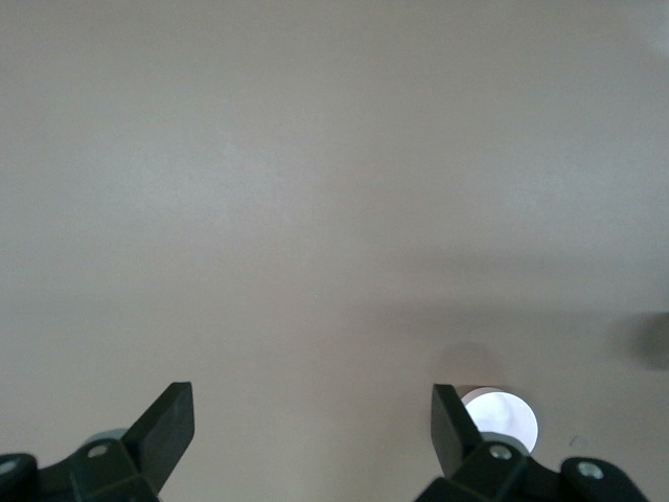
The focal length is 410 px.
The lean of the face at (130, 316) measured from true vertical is 90 deg.
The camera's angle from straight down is 5 deg.
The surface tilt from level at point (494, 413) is 8 deg.
